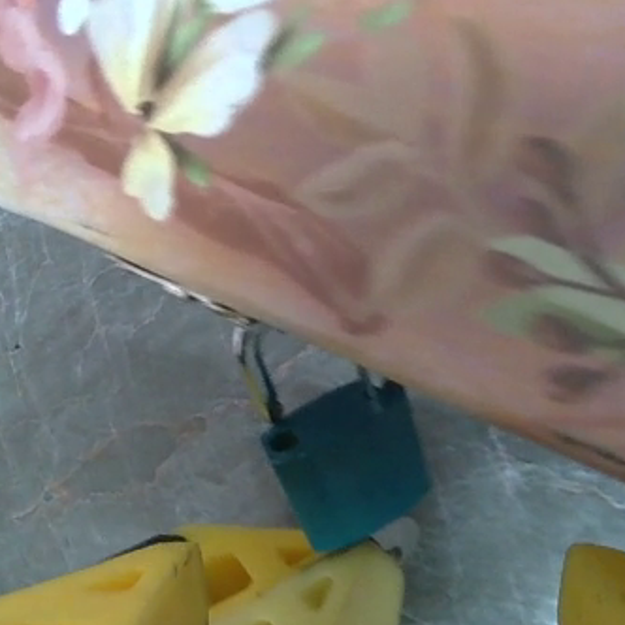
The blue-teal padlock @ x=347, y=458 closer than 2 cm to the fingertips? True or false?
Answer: false
